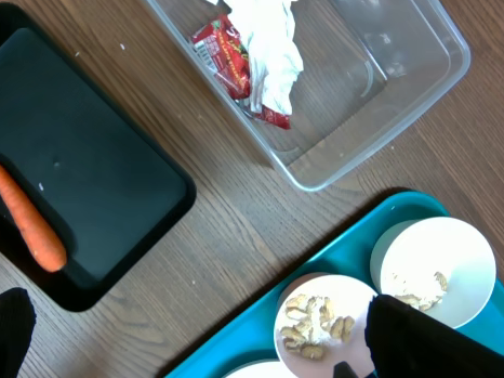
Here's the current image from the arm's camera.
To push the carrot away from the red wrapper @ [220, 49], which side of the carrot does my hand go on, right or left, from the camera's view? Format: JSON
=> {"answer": "right"}
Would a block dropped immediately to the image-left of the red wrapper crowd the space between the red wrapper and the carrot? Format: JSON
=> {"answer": "yes"}
